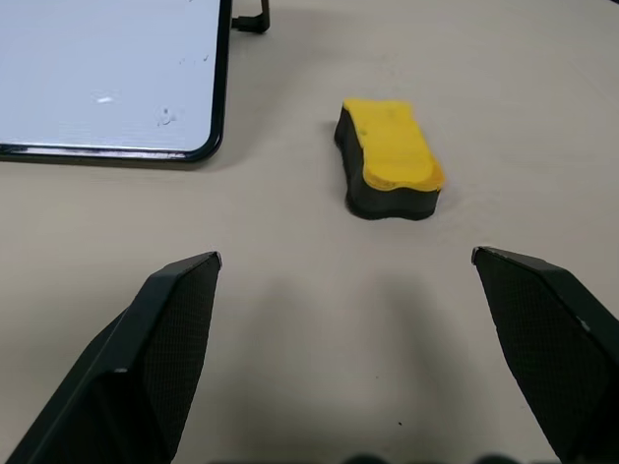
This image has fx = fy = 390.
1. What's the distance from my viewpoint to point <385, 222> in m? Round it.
0.17 m.
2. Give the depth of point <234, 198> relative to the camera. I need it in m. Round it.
0.17 m.
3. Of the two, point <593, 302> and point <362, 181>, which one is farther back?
Point <362, 181>.
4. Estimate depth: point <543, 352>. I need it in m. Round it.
0.07 m.
